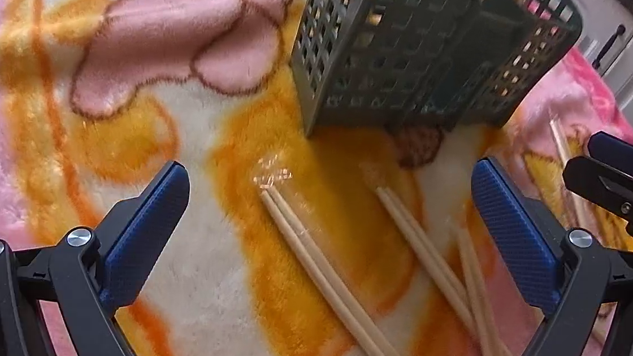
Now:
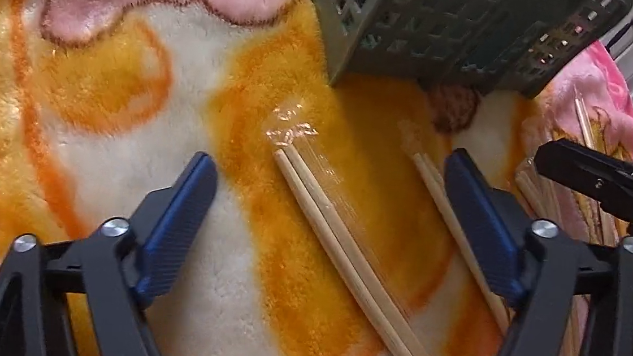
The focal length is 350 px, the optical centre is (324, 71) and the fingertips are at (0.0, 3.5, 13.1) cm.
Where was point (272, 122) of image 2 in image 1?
[257, 170]
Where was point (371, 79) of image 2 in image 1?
[340, 130]
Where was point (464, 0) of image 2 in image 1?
[407, 58]
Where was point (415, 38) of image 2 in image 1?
[371, 94]
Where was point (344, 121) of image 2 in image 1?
[317, 166]
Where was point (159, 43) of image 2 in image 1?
[166, 113]
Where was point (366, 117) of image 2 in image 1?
[337, 161]
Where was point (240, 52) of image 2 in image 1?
[231, 117]
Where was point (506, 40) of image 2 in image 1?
[457, 82]
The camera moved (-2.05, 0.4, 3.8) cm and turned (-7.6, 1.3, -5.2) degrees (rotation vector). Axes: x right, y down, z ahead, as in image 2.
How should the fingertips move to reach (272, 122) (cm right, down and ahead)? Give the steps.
Match in image 1: (257, 170)
Lens distortion: too large to triangulate
Depth ~ 13.7 cm
Right of the camera = (x - centre x) * depth / focal length = (272 - 324) * 13.7 / 350 = -2.0 cm
Down from the camera = (y - centre y) * depth / focal length = (122 - 71) * 13.7 / 350 = 2.0 cm
Offset = (right, down, depth) - fingertips = (-2.0, 2.0, 13.7) - (0.0, 3.5, 13.1) = (-2.0, -1.5, 0.6) cm
Would closing now pinch that exact spot? maybe
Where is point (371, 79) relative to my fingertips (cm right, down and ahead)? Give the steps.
Match in image 1: (340, 130)
Lens distortion: small
Without the rotation = (340, 130) rotated by (7.6, -1.3, 5.2) degrees = (329, 84)
Shift in x = 329 - 371 = -42 px
Pixels from centre = 329 - 324 = 5 px
Depth = (focal length * move right - pixels from centre * move ahead) / shift = (350 * (-2.05) - 5 * 3.8) / (-42) = (-717.5 - 19) / (-42) = -736.5 / (-42) = 17.5 cm
Right of the camera = (x - centre x) * depth / focal length = (371 - 324) * 17.5 / 350 = 2.4 cm
Down from the camera = (y - centre y) * depth / focal length = (79 - 71) * 17.5 / 350 = 0.4 cm
Offset = (right, down, depth) - fingertips = (2.4, 0.4, 17.5) - (0.0, 3.5, 13.1) = (2.4, -3.1, 4.4) cm
Would closing now pinch that exact spot? no
